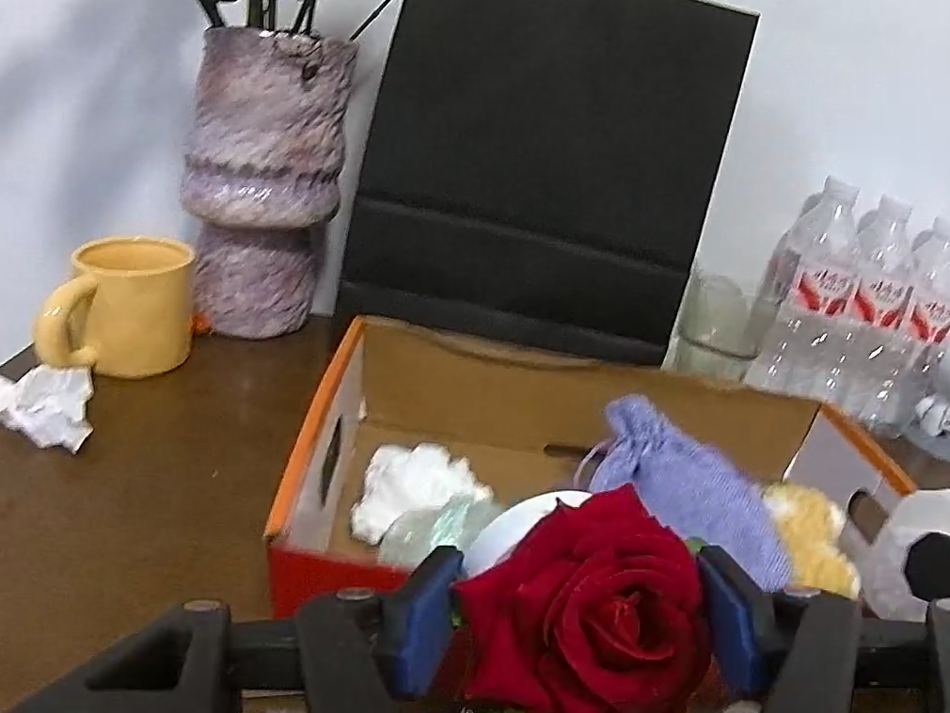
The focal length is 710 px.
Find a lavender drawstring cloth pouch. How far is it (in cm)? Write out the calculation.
Location: (684, 483)
Endpoints: (611, 440), (780, 537)
Span in the image = sqrt((780 - 611)^2 + (537 - 440)^2) = 195 px
Actual span ≈ 10.3 cm
Depth = focal length * actual span / span in the image = 710 * 10.3 / 195 = 37.5 cm
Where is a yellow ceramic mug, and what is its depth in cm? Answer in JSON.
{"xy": [129, 305], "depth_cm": 39.4}
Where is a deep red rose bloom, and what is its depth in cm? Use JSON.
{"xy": [590, 628], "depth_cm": 12.4}
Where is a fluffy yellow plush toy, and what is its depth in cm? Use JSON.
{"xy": [811, 527], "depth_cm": 34.6}
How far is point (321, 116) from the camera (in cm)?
46.8
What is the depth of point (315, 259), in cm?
58.3
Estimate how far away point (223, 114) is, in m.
0.432
